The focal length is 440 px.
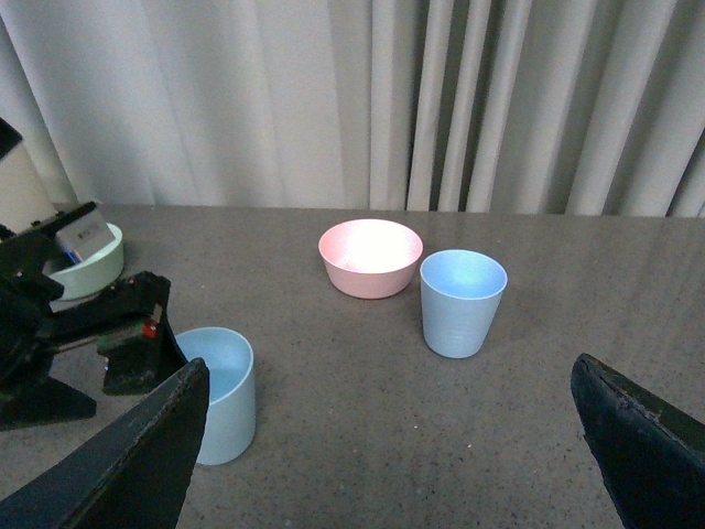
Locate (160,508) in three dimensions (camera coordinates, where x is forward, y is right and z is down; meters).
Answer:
(0.079, -0.035, 0.044)

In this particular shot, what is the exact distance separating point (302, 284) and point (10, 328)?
328 mm

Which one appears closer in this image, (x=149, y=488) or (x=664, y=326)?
(x=149, y=488)

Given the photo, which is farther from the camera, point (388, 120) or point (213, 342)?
point (388, 120)

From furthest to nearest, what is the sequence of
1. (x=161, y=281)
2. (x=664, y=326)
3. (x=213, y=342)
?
(x=664, y=326), (x=213, y=342), (x=161, y=281)

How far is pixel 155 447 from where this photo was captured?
76mm

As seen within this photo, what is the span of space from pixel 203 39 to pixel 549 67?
0.46 m

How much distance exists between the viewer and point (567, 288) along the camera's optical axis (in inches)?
20.33

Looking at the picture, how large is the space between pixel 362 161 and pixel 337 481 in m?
0.46

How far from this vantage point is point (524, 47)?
1.788 feet

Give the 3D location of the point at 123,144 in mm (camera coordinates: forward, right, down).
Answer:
(684, -360, -196)

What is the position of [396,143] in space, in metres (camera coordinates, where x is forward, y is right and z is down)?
(0.625, 0.062, -0.179)

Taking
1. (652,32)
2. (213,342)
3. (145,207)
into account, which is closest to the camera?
(213,342)

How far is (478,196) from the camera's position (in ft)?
2.20

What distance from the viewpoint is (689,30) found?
0.53 m

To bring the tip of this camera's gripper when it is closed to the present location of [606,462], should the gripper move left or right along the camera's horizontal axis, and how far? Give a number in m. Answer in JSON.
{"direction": "right", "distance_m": 0.044}

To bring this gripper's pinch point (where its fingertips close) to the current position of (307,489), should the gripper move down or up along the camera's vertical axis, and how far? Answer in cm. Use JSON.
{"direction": "down", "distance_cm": 13.5}

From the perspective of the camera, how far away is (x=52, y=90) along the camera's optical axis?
631mm

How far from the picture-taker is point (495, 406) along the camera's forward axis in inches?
14.66

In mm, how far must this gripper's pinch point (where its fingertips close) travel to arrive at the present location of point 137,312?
181

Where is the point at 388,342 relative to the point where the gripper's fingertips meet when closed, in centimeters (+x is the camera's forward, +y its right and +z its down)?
(34.0, 2.8, 5.0)

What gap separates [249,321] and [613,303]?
40.5cm

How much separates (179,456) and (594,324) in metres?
0.47

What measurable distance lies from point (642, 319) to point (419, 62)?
16.06 inches

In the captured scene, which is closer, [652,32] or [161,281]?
[161,281]

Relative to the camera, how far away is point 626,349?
428 millimetres

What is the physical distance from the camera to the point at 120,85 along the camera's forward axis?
0.62m
